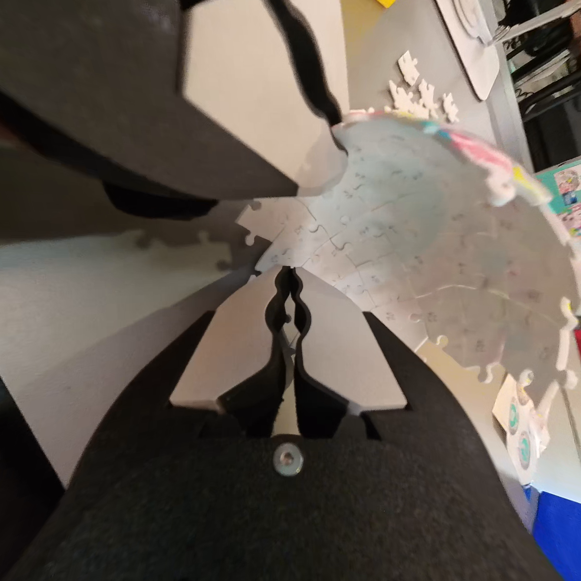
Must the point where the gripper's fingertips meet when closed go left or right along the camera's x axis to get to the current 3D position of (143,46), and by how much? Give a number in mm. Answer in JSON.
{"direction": "left", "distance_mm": 19}

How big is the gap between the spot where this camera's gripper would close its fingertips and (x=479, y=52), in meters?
0.507

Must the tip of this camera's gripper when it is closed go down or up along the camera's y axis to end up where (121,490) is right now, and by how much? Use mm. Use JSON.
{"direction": "down", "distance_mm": 47}

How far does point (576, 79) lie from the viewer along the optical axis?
1204 millimetres

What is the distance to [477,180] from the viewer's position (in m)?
0.070

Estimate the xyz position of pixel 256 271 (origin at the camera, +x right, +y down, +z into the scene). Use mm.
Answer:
(-19, -11, 138)

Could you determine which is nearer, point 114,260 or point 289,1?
point 289,1

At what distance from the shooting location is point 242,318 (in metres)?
0.090

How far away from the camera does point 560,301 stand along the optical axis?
6.9 cm

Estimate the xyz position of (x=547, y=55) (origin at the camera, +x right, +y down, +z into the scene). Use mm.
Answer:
(1762, -1613, 1673)

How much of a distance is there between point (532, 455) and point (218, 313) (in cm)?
47.4

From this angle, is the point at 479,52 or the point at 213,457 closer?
the point at 213,457

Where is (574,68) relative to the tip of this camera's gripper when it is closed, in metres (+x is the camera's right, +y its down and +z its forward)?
(2.045, -1.587, 1.611)

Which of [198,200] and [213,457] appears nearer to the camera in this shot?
[213,457]

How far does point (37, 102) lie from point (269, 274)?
9.3 cm

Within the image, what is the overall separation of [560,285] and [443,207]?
0.140 ft

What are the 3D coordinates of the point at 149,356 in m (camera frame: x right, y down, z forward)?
(-0.061, 0.028, 0.106)

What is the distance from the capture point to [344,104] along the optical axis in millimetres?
88

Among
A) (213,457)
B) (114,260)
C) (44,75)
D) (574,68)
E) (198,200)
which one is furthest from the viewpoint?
(574,68)

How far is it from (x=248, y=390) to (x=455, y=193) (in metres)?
0.093

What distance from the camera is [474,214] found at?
0.083m

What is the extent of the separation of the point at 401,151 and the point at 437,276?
2.37 inches

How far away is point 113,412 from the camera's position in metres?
0.060

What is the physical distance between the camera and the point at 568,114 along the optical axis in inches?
45.31

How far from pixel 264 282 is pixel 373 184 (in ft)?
0.216

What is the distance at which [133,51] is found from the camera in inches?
1.25

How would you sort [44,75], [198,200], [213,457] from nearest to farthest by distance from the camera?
[44,75]
[213,457]
[198,200]
